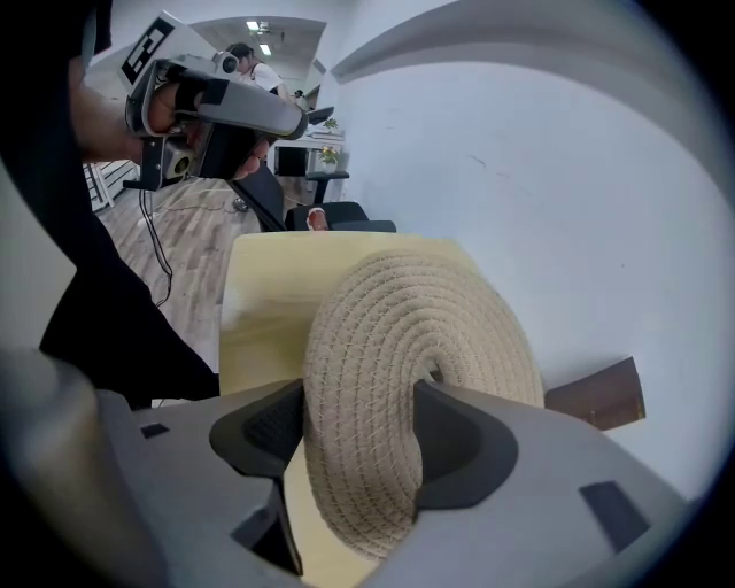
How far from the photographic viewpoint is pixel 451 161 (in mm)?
465

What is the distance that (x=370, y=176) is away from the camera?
0.944m

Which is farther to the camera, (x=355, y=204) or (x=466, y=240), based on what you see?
(x=355, y=204)

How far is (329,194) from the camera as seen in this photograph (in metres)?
1.577

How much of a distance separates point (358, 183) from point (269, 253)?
3.508 feet

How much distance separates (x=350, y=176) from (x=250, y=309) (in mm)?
1355

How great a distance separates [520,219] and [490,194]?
11.4cm

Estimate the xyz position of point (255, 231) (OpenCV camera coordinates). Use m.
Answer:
(-0.930, -0.539, 1.266)

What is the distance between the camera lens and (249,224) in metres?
1.295

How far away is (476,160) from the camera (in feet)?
1.284

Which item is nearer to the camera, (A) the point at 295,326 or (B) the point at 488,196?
(A) the point at 295,326

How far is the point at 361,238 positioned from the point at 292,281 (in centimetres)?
18.9

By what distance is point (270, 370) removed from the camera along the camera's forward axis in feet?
0.632

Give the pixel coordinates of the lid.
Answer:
(414, 339)

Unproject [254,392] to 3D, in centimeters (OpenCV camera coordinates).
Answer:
(-5.1, 4.4, 6.5)

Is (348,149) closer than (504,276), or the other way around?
(504,276)

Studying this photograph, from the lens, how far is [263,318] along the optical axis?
22.6 cm

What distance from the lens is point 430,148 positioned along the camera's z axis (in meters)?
0.528
